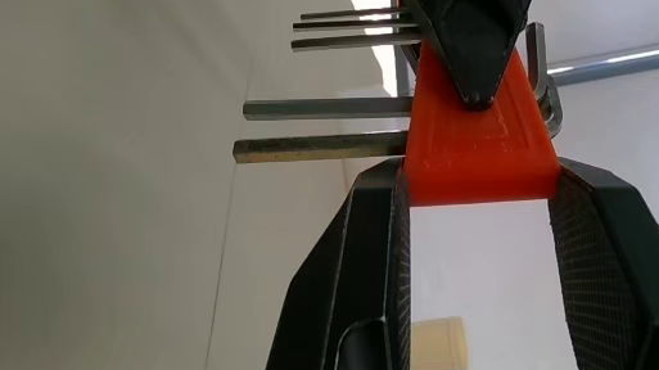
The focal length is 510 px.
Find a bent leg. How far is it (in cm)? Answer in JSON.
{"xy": [549, 95], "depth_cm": 13.3}
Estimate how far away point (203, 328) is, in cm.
31.4
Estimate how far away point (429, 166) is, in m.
0.089
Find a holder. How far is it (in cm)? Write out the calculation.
Location: (475, 144)
Opposite edges: (410, 125), (545, 125)
Apparent span = 545 - 410 = 135 px
True span ≈ 2.5 cm
Depth = focal length × true span / apparent span = 510 × 2.5 / 135 = 9.4 cm
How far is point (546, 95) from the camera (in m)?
0.129
